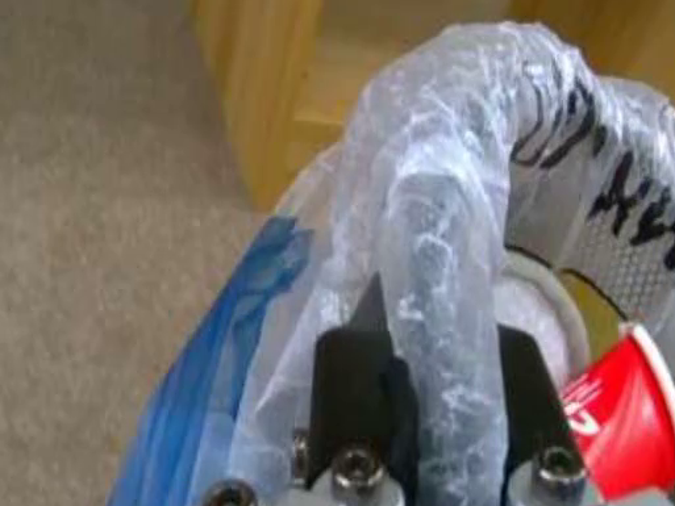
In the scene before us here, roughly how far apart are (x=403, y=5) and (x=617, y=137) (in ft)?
2.547

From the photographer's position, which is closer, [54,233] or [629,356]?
[629,356]

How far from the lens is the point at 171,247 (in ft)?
1.918

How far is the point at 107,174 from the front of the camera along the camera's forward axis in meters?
0.619

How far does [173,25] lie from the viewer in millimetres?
835

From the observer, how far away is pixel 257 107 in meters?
0.651

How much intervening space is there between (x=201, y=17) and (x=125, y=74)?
0.132m

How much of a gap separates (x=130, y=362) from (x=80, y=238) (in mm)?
114

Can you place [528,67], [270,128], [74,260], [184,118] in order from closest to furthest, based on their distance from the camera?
[528,67], [74,260], [270,128], [184,118]

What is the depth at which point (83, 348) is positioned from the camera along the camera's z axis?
1.591 feet

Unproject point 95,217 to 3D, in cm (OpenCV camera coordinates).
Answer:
(-21.5, -2.3, 57.7)

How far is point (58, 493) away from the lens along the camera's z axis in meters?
0.409

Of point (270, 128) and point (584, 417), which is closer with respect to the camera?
point (584, 417)

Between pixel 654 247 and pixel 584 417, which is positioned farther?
pixel 654 247

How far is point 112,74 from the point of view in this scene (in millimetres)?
724

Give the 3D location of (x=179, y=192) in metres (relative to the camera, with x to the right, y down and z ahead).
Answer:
(-0.154, -0.045, 0.639)

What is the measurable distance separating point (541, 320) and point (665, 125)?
0.197ft

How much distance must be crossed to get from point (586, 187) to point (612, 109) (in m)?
0.018

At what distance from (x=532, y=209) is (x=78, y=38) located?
0.688 m

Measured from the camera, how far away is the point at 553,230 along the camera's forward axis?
0.187m

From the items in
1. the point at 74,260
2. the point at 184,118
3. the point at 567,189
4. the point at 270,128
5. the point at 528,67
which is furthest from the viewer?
the point at 184,118

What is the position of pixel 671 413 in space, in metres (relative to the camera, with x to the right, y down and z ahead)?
(0.095, 0.034, 0.173)

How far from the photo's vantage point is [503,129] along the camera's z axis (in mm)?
140
